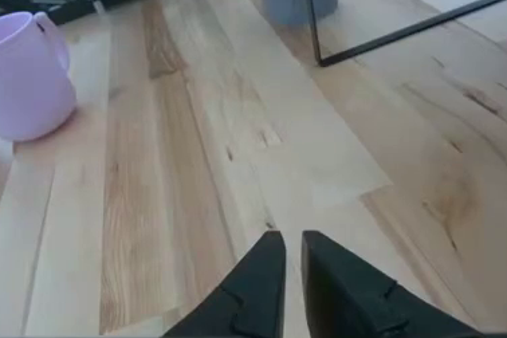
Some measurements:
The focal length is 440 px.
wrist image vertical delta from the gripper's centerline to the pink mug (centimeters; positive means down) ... -1.6
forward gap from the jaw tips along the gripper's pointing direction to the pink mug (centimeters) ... 25.5
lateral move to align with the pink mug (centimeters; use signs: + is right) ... -20.8
